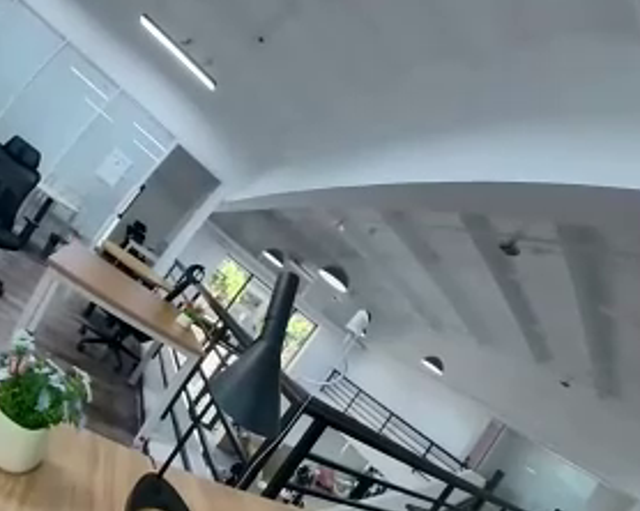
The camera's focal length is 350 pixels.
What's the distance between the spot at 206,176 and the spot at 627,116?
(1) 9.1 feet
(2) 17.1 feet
(2) 17.1 feet
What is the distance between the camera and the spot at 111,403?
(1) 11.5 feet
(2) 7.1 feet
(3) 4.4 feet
(2) 7.1 feet
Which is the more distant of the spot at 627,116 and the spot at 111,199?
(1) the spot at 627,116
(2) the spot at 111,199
(2) the spot at 111,199
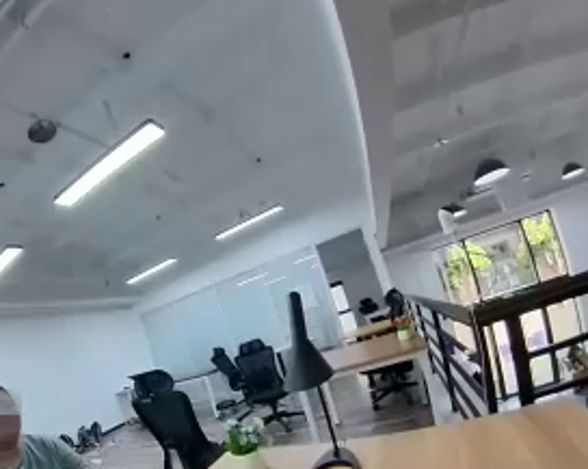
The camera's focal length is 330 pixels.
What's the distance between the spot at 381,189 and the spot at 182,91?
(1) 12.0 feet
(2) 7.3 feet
(2) 7.3 feet
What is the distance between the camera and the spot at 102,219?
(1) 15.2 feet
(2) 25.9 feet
(1) 15.2 feet
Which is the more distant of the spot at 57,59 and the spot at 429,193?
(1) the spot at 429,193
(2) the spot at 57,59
(1) the spot at 429,193
